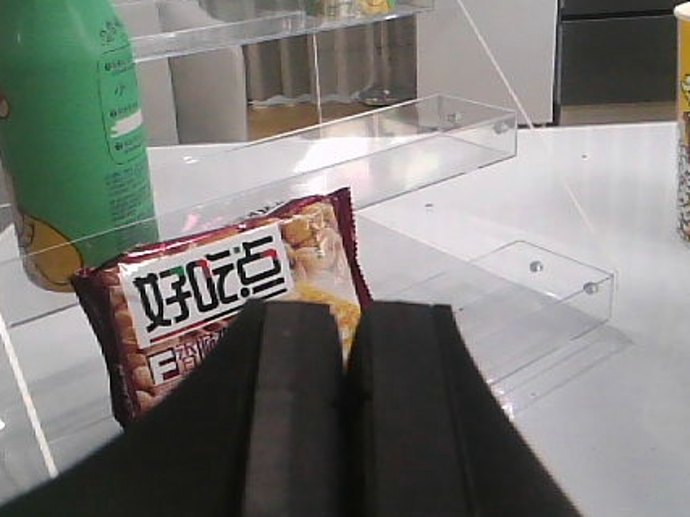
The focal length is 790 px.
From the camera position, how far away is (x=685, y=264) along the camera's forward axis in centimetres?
58.4

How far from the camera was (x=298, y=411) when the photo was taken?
9.1cm

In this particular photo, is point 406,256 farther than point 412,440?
Yes

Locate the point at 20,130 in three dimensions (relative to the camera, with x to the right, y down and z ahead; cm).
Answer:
(-14.3, -5.7, 34.7)

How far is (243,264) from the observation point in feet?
1.209

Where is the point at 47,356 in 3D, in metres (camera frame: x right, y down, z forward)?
(-0.192, 0.062, 0.524)

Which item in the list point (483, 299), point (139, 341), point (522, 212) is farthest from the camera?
point (522, 212)

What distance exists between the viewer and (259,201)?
1.334 ft

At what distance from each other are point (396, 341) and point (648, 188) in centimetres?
67.9

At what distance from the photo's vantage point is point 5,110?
13.65 inches

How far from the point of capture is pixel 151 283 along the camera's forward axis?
13.60 inches

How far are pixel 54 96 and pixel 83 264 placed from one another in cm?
7.8

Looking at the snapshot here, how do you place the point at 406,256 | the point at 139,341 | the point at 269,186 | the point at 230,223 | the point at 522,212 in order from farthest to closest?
the point at 522,212 → the point at 406,256 → the point at 269,186 → the point at 230,223 → the point at 139,341

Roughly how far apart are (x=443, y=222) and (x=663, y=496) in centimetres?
34.1

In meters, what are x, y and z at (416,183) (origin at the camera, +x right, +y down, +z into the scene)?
(0.044, -0.046, 0.484)

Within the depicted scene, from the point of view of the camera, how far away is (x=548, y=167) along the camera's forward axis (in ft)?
2.601

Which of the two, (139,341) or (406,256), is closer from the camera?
(139,341)

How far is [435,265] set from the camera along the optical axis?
607 millimetres

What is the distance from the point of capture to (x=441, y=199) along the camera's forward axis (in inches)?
28.77

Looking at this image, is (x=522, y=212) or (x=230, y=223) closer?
(x=230, y=223)

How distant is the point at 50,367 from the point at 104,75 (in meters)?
0.236

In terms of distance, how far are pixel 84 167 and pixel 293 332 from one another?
0.905ft

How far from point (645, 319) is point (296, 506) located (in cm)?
48.4
